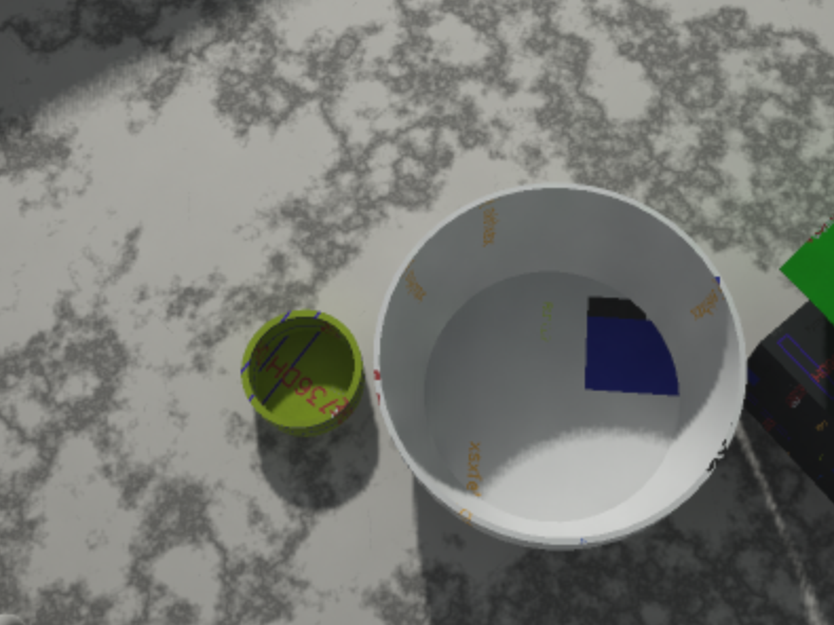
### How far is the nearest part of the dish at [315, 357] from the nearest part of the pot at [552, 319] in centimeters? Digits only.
1.5

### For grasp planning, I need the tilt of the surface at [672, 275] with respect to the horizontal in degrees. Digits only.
78

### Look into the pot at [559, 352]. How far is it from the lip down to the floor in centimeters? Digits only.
6.6

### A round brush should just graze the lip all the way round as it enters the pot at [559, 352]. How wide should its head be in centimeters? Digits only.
15.1

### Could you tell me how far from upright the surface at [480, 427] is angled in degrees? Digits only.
90

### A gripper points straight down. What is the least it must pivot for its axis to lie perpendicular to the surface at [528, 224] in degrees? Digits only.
79

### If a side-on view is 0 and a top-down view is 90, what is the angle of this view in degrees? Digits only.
72

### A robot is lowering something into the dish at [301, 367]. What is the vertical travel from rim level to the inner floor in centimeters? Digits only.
2.0

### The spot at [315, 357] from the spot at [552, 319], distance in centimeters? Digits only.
11.5

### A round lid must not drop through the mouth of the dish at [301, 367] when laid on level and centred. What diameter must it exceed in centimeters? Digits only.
4.9

